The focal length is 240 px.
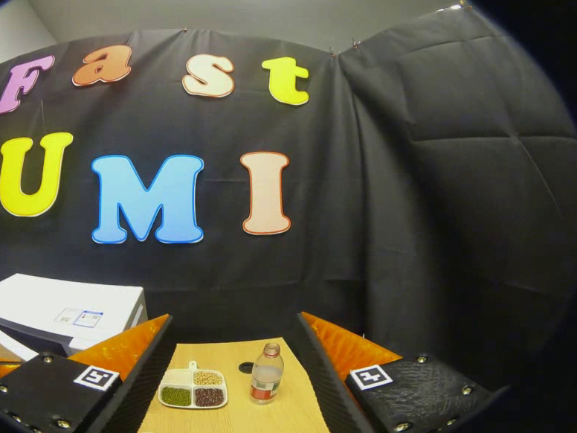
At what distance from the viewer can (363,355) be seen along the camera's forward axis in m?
0.10

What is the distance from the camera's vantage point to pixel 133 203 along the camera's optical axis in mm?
592

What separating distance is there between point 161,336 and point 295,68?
3.578 feet

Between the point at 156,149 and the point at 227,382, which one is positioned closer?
the point at 227,382

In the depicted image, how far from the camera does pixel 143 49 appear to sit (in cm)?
56.6

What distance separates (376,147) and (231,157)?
0.50 meters

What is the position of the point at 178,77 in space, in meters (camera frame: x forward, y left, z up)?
(0.641, 0.354, 0.566)

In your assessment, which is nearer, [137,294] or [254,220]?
[137,294]

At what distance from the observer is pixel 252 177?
0.75 metres

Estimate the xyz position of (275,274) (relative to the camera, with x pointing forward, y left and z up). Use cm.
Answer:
(78.5, 3.9, -22.0)

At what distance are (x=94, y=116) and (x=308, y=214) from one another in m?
0.83

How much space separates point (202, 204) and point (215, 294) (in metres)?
0.33

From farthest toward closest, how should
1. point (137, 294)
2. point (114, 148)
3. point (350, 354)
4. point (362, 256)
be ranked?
point (362, 256) > point (114, 148) > point (137, 294) > point (350, 354)

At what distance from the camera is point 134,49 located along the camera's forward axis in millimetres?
548

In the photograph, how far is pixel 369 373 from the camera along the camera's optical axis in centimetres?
7.1

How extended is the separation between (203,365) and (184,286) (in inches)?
11.34

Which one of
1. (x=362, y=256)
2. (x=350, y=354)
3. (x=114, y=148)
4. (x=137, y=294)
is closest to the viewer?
(x=350, y=354)

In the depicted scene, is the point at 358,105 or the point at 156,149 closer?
the point at 156,149

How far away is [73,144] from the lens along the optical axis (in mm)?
479

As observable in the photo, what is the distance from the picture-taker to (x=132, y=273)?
0.58 m

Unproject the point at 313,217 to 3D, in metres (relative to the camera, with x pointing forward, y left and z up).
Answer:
(0.832, -0.088, -0.004)

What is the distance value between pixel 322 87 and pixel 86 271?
1175 mm

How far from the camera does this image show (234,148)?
0.73 metres
